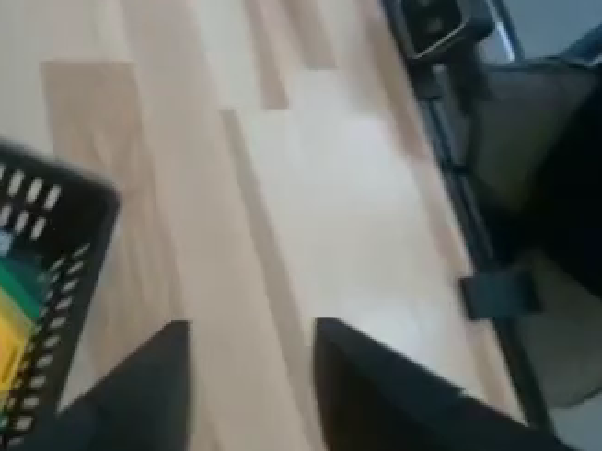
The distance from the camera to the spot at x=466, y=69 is 379 mm.
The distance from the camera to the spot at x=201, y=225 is 282 mm.
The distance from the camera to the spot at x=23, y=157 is 194 mm.
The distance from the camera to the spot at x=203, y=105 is 307 mm.
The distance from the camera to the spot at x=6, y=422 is 177 mm.
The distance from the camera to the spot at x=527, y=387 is 360 mm.
